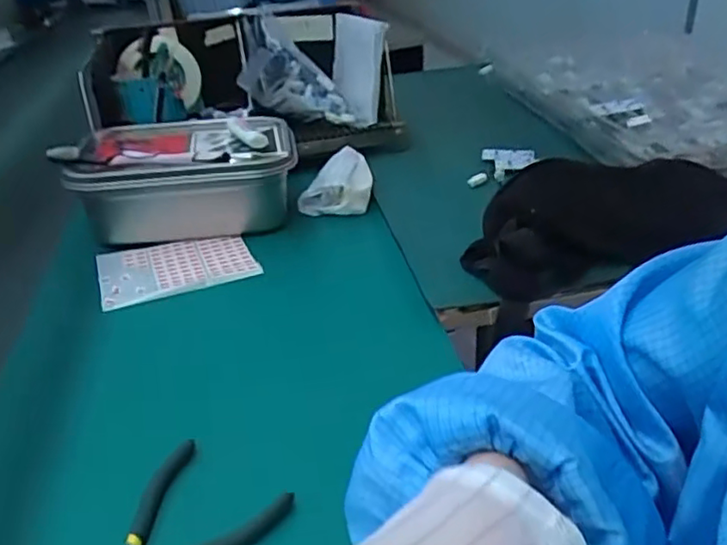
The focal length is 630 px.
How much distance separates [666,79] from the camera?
36.17 inches

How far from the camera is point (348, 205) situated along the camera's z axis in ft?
2.377

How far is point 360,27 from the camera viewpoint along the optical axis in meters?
0.909

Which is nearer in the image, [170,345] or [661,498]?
[661,498]

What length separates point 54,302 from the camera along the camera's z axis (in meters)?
0.721

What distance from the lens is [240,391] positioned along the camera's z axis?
78.9 cm

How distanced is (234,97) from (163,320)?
0.487m

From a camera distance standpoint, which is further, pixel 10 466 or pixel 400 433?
pixel 10 466

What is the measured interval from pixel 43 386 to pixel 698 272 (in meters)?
0.722

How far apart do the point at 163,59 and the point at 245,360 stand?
1.366 feet

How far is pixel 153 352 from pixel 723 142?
0.698 metres

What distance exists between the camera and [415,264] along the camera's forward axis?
1.053 metres

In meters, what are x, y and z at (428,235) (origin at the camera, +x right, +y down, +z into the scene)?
(0.106, -0.061, 1.033)

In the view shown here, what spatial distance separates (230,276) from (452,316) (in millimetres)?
230

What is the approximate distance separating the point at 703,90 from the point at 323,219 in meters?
0.561

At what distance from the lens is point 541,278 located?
0.554m

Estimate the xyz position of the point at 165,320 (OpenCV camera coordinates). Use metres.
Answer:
(-0.225, 0.054, 0.715)

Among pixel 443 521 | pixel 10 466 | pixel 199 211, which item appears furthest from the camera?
pixel 10 466

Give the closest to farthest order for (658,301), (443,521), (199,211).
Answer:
(443,521)
(658,301)
(199,211)

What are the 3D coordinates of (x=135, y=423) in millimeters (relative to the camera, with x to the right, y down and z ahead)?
(-286, 189, 789)

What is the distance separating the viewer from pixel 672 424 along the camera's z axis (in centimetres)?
33.0

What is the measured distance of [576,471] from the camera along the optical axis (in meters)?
0.216

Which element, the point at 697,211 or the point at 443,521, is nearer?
the point at 443,521
